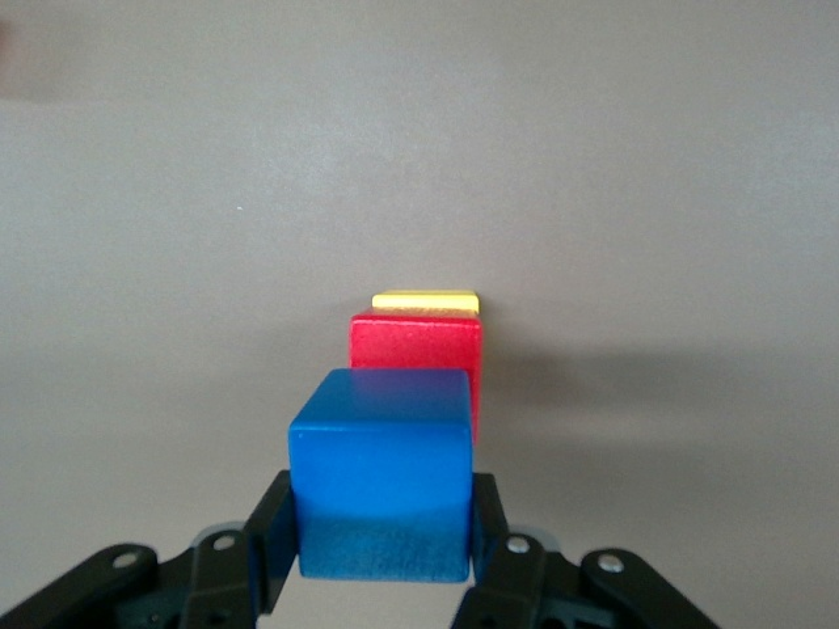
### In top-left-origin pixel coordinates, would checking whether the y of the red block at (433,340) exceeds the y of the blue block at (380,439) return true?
no

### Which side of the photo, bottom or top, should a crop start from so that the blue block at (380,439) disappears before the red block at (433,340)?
bottom

